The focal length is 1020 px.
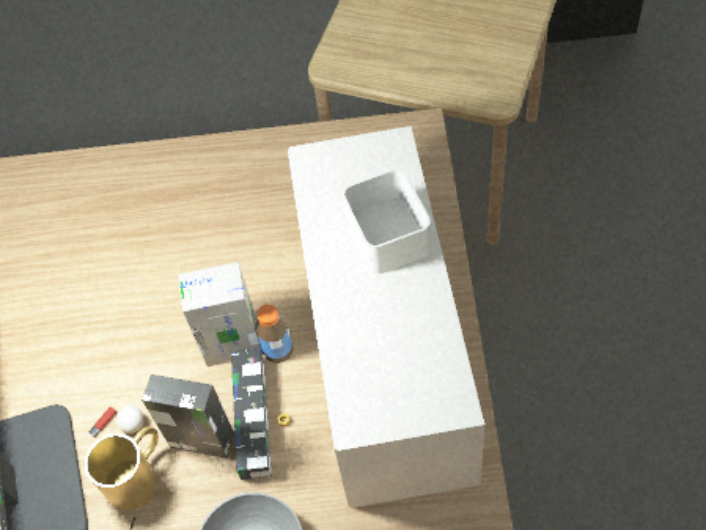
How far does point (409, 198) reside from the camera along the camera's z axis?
1.39 metres

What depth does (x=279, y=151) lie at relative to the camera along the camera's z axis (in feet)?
5.76

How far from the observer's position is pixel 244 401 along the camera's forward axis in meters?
1.47

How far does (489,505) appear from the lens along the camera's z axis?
140.1 centimetres

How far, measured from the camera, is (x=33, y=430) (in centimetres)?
150.2

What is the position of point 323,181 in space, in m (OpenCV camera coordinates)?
(-0.043, -0.119, 1.450)

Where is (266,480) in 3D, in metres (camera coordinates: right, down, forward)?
(-0.123, 0.306, 1.444)

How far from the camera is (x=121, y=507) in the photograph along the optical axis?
142.7cm

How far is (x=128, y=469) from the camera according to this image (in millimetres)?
1465

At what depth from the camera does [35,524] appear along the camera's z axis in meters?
1.43
